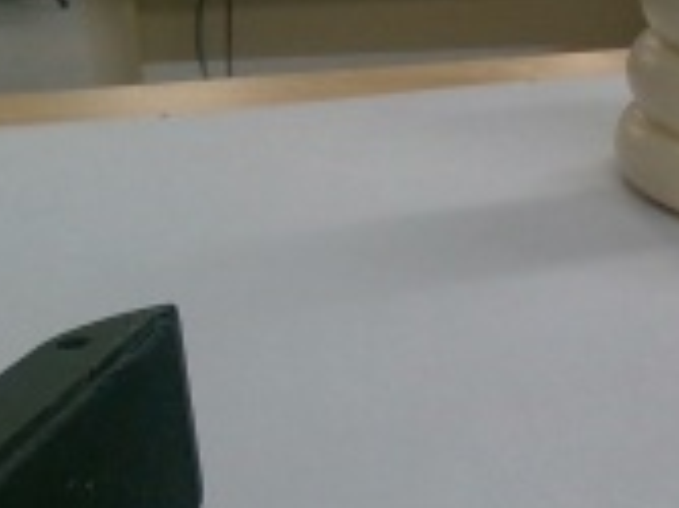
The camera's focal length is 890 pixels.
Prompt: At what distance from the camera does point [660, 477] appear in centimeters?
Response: 22.3

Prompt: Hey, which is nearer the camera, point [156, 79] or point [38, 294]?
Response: point [38, 294]

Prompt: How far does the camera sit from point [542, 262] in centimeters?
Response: 32.6

